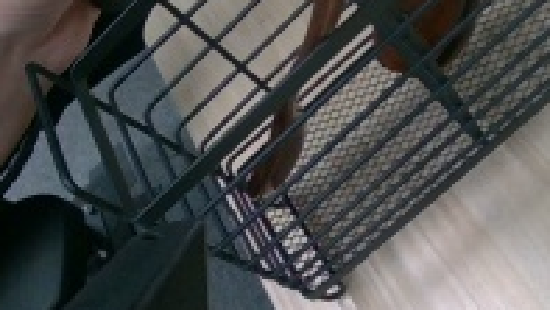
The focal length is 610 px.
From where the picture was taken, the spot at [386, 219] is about 9.7 inches away.
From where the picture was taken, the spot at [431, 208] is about 10.6 inches away.
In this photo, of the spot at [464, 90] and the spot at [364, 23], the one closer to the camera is the spot at [364, 23].
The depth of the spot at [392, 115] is 11.9 inches.
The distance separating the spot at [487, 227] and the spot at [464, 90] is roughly 2.7 inches.
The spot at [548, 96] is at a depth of 8.9 inches.
